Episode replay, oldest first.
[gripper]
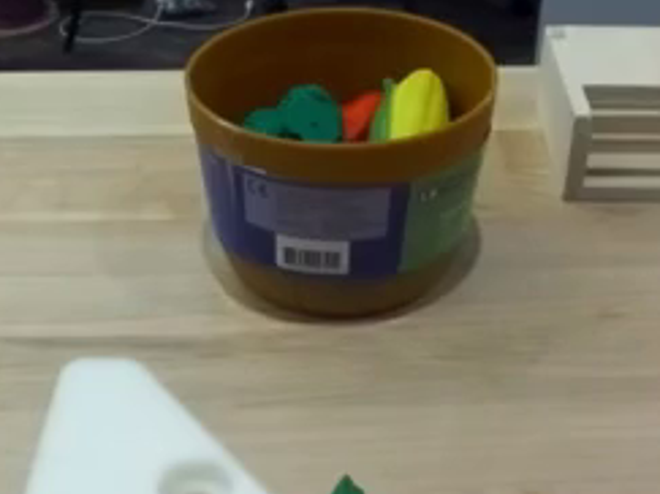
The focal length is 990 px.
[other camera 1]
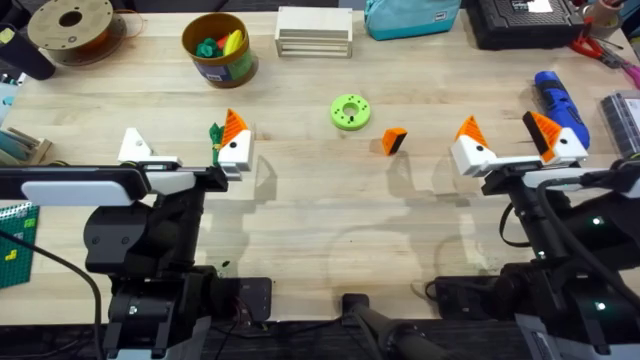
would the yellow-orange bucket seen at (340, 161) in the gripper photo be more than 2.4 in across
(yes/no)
yes
